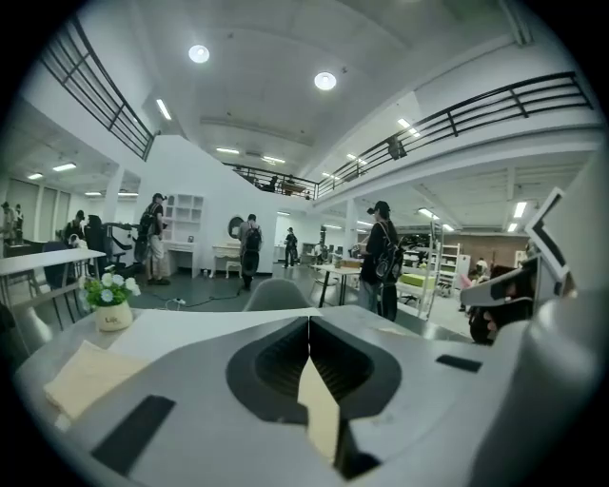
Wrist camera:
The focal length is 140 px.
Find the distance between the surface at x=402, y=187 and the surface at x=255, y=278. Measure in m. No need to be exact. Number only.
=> 4.0
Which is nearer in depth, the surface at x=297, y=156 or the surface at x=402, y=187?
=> surface at x=402, y=187
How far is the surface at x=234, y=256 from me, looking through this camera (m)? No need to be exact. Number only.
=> 3.2
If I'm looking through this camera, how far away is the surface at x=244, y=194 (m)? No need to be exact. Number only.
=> 3.6
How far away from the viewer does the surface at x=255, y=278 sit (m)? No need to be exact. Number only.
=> 3.5
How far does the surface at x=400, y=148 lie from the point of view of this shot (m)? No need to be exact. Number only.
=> 2.5
